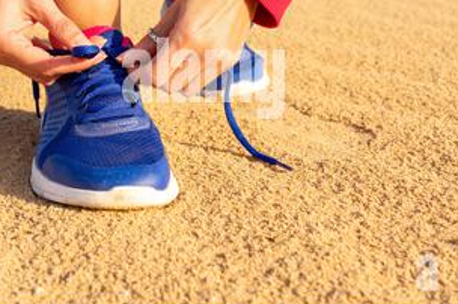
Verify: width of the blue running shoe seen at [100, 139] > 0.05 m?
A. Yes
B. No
A
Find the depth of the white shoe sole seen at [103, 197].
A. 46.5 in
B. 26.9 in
B
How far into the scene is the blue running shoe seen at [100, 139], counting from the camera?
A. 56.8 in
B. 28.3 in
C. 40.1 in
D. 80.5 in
B
